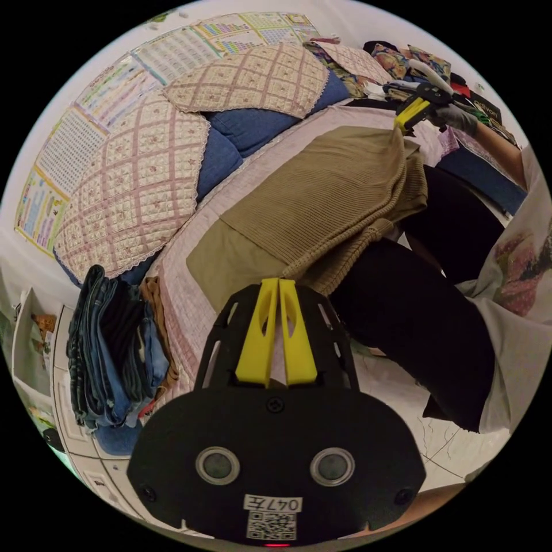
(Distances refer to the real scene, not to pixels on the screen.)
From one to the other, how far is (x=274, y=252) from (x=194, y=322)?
1.605 feet

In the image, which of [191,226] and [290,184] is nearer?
[290,184]

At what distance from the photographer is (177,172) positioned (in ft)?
2.95

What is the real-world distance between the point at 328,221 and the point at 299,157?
23.52 inches

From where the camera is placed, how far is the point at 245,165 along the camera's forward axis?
1153 millimetres

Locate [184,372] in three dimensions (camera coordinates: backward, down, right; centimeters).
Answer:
(-62.8, 43.8, -45.6)

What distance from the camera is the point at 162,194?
91.3 cm

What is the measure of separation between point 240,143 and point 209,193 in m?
0.54

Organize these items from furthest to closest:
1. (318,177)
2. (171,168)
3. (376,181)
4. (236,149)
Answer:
1. (236,149)
2. (171,168)
3. (318,177)
4. (376,181)

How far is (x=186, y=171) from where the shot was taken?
3.044 feet

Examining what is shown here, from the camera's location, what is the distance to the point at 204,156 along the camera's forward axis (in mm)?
954

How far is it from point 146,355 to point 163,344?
0.386 feet

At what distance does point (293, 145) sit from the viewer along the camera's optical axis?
3.184 ft

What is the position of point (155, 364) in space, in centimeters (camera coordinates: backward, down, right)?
(-58.7, 40.4, -60.0)

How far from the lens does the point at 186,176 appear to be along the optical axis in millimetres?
945

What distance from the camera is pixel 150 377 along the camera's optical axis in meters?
0.53

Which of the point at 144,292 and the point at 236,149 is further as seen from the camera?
the point at 236,149

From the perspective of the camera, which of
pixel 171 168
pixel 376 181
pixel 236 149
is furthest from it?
pixel 236 149

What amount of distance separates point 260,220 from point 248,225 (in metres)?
0.07

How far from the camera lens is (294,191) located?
716mm

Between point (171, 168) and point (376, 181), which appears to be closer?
point (376, 181)

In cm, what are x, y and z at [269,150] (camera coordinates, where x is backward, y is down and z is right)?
(-109.4, -109.0, -8.1)

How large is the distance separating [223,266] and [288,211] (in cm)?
37.8
